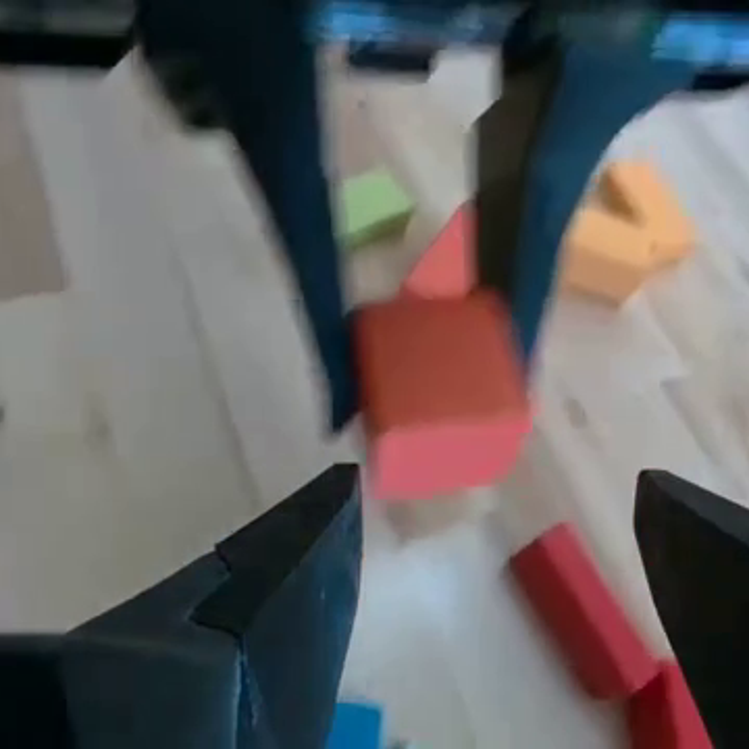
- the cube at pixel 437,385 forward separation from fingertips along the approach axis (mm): 21
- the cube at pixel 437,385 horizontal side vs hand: left
